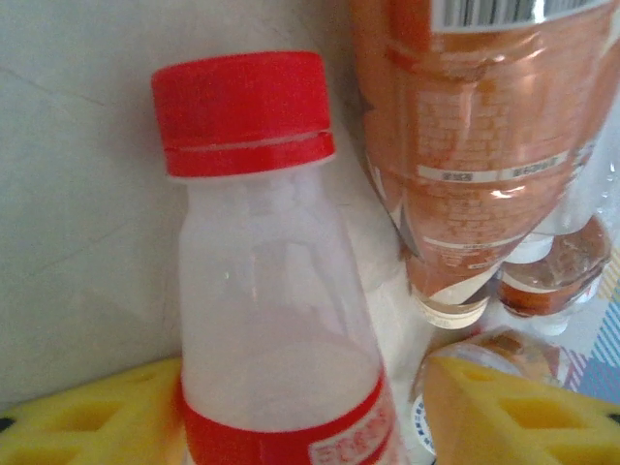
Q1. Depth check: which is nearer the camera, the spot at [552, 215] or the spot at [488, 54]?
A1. The spot at [488, 54]

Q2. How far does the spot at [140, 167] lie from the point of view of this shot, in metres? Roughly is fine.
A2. 0.07 m

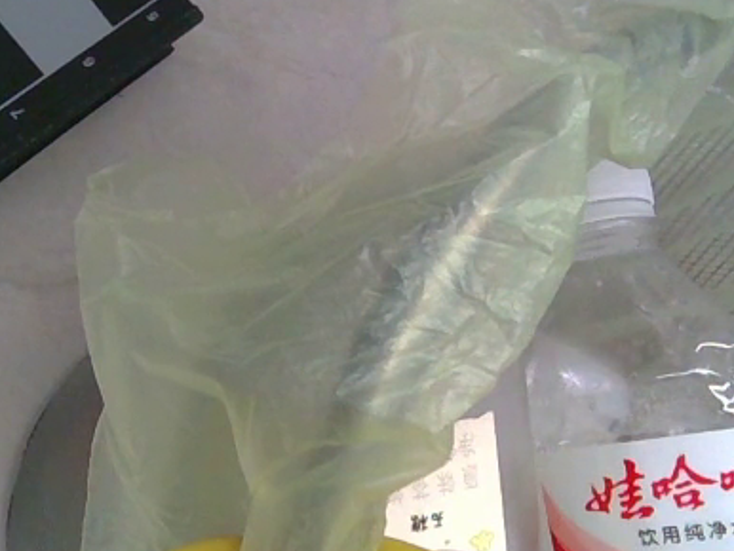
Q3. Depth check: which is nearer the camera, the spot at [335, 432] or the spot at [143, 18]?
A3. The spot at [335, 432]

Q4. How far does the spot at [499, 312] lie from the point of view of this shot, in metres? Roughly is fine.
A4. 0.09 m

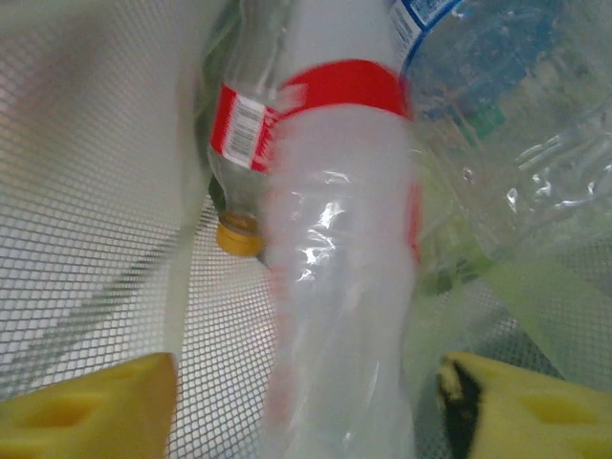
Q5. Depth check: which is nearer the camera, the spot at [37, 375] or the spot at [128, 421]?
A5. The spot at [128, 421]

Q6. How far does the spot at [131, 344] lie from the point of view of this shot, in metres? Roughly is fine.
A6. 0.14 m

